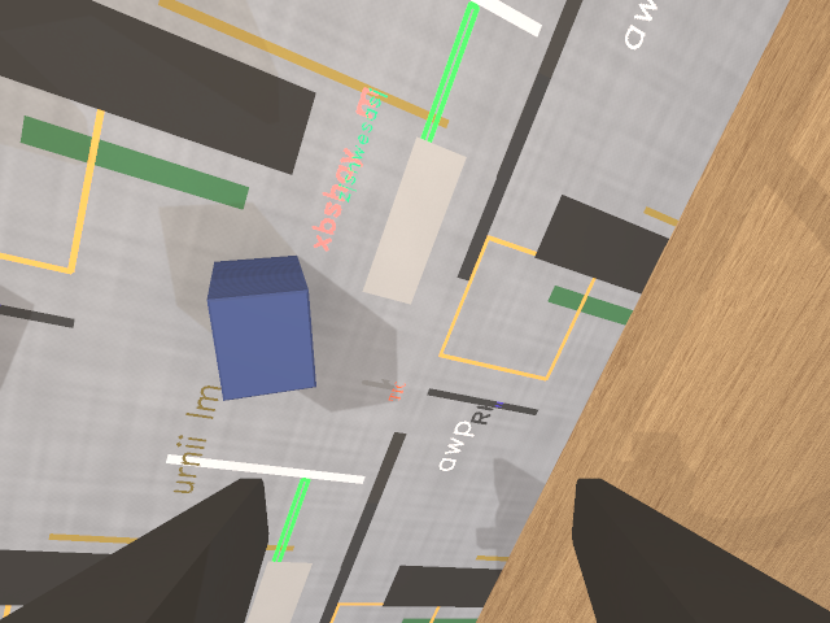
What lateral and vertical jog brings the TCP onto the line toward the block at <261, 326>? left: 5 centimetres, then up: 1 centimetre
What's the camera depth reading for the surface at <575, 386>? 25 centimetres
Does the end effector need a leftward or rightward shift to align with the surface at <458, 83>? right
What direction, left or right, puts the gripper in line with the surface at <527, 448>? right
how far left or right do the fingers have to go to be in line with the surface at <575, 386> right: 8 centimetres
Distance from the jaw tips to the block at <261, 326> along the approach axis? 6 centimetres
